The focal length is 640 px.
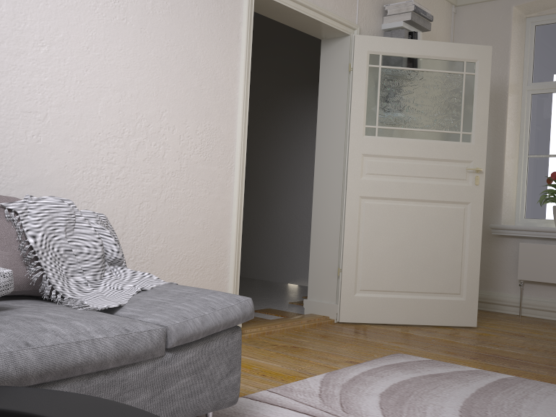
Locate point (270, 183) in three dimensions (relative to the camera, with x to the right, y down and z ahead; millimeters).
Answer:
(-92, -295, 7689)

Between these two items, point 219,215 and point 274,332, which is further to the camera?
point 274,332

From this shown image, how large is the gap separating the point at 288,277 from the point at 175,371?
17.8 feet

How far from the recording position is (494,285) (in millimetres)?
5934

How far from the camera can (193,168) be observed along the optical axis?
3.66 m

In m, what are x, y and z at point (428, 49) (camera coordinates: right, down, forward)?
(1.14, -1.20, 4.87)

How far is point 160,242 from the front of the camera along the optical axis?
3.50 m

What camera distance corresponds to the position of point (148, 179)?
11.2ft

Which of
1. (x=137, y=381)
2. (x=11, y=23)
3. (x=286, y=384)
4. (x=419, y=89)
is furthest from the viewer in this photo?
(x=419, y=89)

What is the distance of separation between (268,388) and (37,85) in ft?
5.70

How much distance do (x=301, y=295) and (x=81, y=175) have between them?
3721 millimetres

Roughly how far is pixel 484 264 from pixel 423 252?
1.42 meters

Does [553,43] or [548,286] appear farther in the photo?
[553,43]

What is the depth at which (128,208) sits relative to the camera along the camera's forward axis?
3.32 meters

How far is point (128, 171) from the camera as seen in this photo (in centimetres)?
331

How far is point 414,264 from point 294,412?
2.51m

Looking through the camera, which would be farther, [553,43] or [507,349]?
[553,43]

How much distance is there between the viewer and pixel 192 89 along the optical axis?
364 cm

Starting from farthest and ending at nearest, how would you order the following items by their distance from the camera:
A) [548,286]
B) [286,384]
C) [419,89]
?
1. [548,286]
2. [419,89]
3. [286,384]

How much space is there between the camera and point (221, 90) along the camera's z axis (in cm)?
382

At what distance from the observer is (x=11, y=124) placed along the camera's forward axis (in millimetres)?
2808

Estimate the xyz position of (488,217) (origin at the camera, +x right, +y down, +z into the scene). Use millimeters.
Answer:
(1968, 88, 5997)

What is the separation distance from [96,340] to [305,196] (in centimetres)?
560
